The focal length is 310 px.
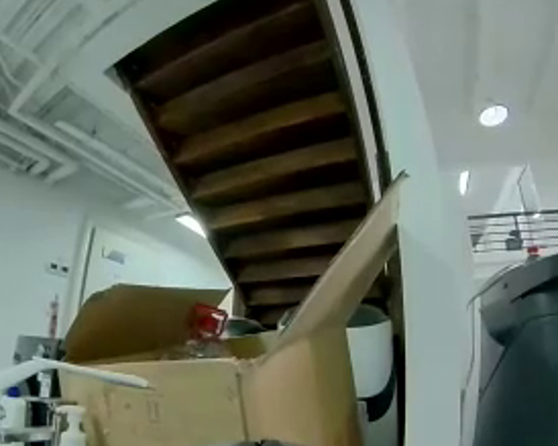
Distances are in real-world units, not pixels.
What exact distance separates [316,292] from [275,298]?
224.7 cm

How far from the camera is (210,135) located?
6.446 ft

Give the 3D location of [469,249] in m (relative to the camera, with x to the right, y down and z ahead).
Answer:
(1.032, 0.106, 1.546)

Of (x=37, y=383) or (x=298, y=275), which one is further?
(x=298, y=275)

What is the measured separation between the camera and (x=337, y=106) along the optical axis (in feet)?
5.401

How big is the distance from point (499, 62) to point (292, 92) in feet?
12.474

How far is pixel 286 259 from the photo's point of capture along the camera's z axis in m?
2.386

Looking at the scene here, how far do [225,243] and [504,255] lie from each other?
17.408 feet

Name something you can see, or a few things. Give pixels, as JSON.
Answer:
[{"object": "squeegee", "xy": [60, 369]}]

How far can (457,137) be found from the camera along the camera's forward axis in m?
5.091

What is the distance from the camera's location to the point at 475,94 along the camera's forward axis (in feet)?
13.973

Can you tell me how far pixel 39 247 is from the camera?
2227 millimetres

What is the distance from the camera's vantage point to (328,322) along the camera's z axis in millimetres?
582

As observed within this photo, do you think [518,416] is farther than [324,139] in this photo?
No

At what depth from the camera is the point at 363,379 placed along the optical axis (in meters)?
1.083

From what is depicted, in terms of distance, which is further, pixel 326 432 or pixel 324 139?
pixel 324 139

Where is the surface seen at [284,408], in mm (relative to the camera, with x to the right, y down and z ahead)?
(9, 239, 353)

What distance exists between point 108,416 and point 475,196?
666.5cm
